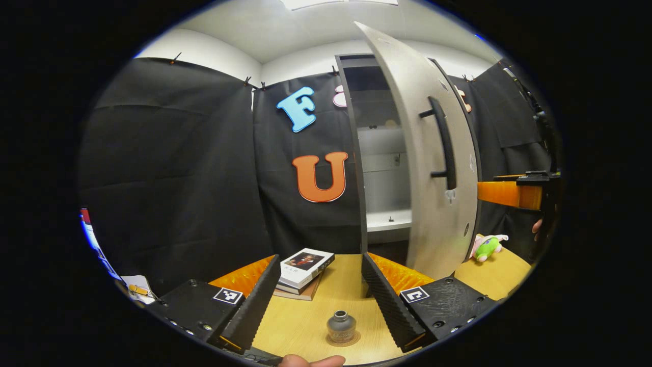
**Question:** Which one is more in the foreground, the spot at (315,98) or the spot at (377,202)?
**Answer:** Between the spot at (315,98) and the spot at (377,202), the one more in the foreground is the spot at (377,202).

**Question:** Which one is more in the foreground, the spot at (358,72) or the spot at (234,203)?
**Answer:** Between the spot at (358,72) and the spot at (234,203), the one more in the foreground is the spot at (358,72).

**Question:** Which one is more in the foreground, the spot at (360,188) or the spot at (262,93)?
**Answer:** Between the spot at (360,188) and the spot at (262,93), the one more in the foreground is the spot at (360,188).

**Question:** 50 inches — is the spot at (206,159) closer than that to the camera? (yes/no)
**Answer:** Yes.

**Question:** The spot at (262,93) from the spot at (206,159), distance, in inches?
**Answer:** The estimated distance from the spot at (206,159) to the spot at (262,93) is 25.6 inches.

